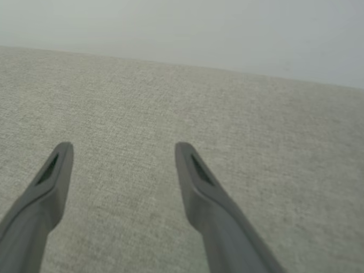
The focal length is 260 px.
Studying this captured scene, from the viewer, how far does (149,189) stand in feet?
0.46

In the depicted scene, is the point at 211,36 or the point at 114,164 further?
the point at 211,36

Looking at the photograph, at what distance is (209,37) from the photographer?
1.378 ft

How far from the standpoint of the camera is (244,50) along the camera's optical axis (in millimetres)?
423

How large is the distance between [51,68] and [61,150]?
20.7 cm

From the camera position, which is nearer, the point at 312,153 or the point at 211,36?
the point at 312,153

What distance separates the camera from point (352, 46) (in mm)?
395

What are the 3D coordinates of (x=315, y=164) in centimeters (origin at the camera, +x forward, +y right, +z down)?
(17.0, 7.5, 1.6)

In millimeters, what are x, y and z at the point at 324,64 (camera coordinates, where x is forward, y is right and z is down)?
(415, 197, -103)

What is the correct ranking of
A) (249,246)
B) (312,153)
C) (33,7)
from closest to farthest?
(249,246), (312,153), (33,7)

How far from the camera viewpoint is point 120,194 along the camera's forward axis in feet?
0.44

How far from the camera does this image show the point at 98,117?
18.6 cm

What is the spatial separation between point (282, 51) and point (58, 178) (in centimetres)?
40.6

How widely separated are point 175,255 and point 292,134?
120mm

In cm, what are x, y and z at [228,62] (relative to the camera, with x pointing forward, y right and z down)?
(43.8, 7.2, -11.8)

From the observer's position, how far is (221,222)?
0.08m

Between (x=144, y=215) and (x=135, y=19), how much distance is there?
0.38 m

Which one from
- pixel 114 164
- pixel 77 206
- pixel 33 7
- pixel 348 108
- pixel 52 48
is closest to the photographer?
pixel 77 206

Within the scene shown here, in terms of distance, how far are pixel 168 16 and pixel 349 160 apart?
33.1 centimetres

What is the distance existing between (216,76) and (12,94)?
0.19m

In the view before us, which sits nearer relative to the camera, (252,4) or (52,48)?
(252,4)

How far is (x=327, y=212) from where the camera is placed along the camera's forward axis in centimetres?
14.3

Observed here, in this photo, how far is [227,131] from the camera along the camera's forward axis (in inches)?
7.38
